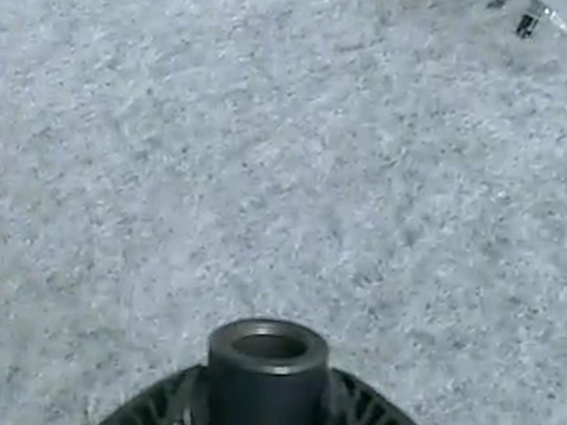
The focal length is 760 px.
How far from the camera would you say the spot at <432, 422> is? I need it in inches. 7.6 inches
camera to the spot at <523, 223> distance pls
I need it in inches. 9.0 inches
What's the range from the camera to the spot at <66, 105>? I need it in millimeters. 320 millimeters
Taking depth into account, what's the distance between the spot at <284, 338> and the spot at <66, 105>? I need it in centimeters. 21.7 centimeters
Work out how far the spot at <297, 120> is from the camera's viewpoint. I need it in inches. 11.1 inches
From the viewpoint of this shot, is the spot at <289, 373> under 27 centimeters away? Yes
